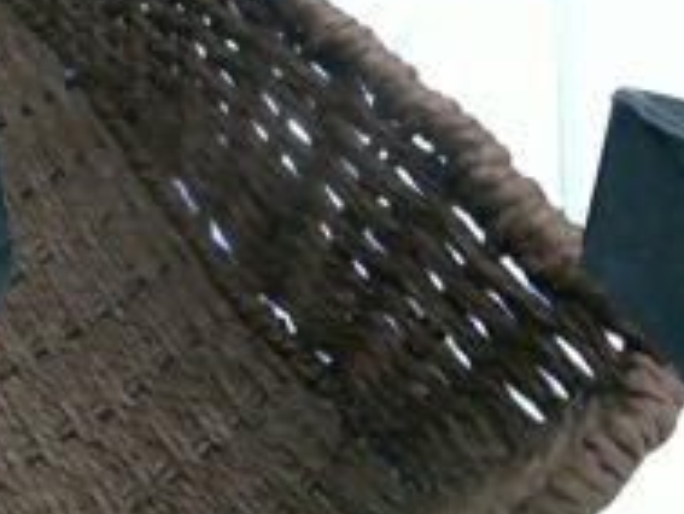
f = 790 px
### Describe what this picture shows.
A close, slightly blurry view of a brown woven basket-like object with light showing through gaps in its weave, and a dark piece at the right against a white background.

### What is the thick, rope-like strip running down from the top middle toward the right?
It is the braided rim of a brown woven item that looks like a basket.

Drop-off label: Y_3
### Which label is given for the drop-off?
Y_3

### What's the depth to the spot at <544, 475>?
That's 12.3 cm.

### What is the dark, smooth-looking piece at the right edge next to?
The brown woven rim

